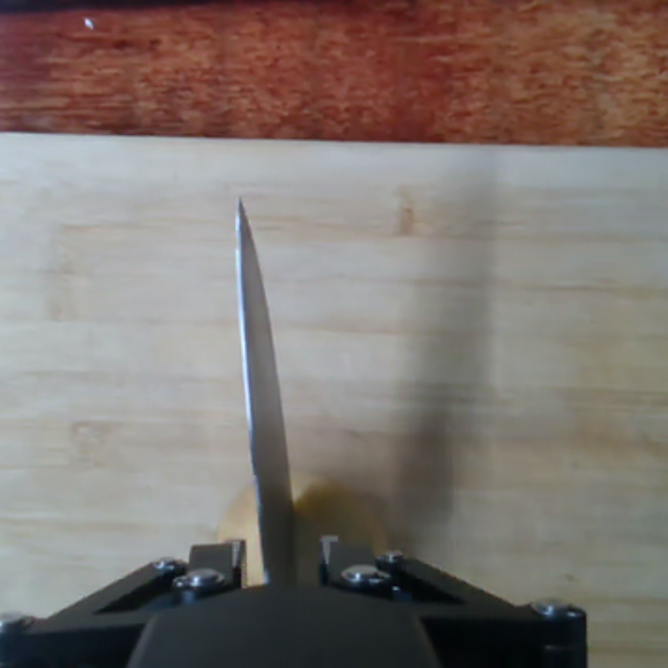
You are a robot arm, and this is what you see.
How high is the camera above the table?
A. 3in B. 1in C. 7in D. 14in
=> D
